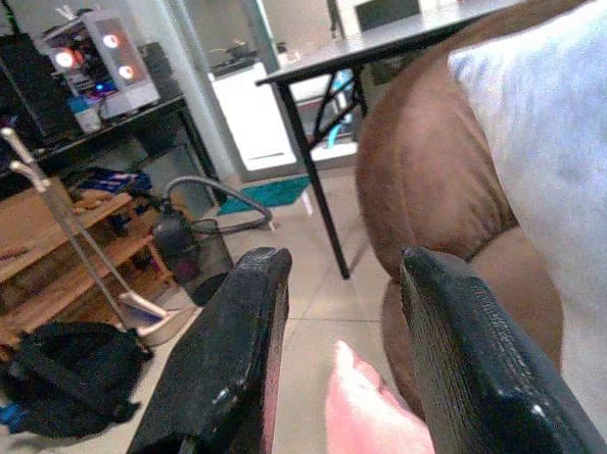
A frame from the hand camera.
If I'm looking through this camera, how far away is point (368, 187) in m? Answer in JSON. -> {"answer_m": 0.639}
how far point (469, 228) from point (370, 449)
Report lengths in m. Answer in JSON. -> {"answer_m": 0.368}
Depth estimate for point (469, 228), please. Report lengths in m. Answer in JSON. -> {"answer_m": 0.669}
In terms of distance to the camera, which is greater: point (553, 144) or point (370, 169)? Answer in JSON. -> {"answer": "point (370, 169)"}
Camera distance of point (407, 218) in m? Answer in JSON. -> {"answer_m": 0.621}
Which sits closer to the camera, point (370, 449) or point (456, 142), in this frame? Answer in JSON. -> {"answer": "point (370, 449)"}
